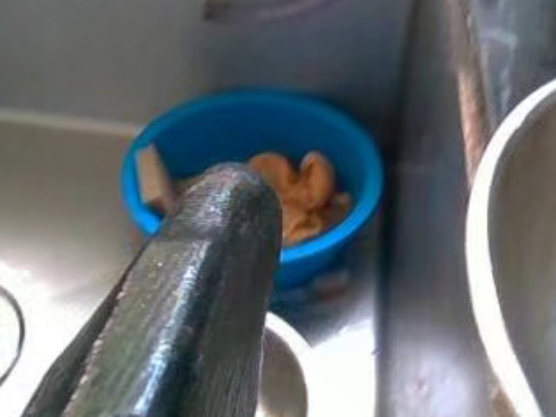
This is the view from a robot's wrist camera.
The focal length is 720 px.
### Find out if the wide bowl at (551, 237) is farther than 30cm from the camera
no

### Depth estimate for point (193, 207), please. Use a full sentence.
The picture puts point (193, 207) at a depth of 8.5cm.

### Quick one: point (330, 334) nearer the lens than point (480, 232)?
no

